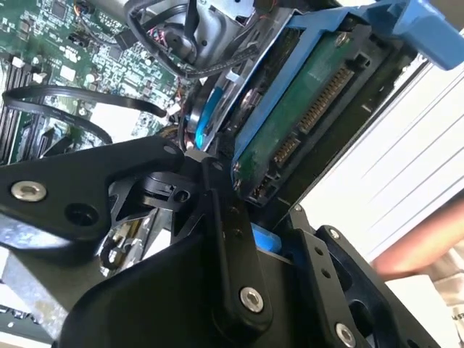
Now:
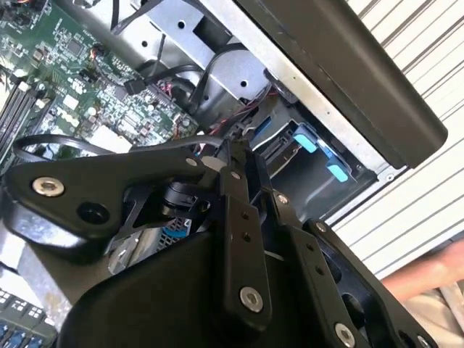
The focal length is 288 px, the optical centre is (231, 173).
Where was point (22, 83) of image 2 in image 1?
[14, 58]
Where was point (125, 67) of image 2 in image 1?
[114, 22]
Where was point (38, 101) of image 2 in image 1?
[35, 75]
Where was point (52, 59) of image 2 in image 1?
[40, 29]
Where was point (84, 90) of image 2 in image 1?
[78, 58]
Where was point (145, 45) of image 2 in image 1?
out of view
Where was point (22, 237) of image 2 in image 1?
moved
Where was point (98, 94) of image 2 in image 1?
[93, 59]
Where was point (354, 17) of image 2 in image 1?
out of view
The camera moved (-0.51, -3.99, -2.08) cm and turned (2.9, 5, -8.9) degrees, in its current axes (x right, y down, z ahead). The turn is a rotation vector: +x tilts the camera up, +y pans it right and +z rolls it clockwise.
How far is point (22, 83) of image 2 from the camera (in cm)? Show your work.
Match in image 1: (14, 58)
Lens distortion: small
Corrected for the turn = (14, 58) rotated by (-2.9, -5, 8.9) degrees = (-2, 32)
Parallax in y = 32 − 83 = -51 px
Pixels from centre = 32 − 173 = -141 px
Depth = (focal length × move down − pixels from centre × move ahead) ÷ parallax = (288 × (-3.99) − (-141) × (-2.08)) ÷ (-51) = (-1149.12 − 293.28) ÷ (-51) = -1442.4 ÷ (-51) = 28.3 cm
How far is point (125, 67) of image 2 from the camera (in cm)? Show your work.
Match in image 1: (114, 22)
Lens distortion: small
Corrected for the turn = (114, 22) rotated by (-2.9, -5, 8.9) degrees = (112, 17)
Parallax in y = 17 − 67 = -50 px
Pixels from centre = 17 − 173 = -156 px
Depth = (focal length × move down − pixels from centre × move ahead) ÷ parallax = (288 × (-3.99) − (-156) × (-2.08)) ÷ (-50) = (-1149.12 − 324.48) ÷ (-50) = -1473.6 ÷ (-50) = 29.5 cm
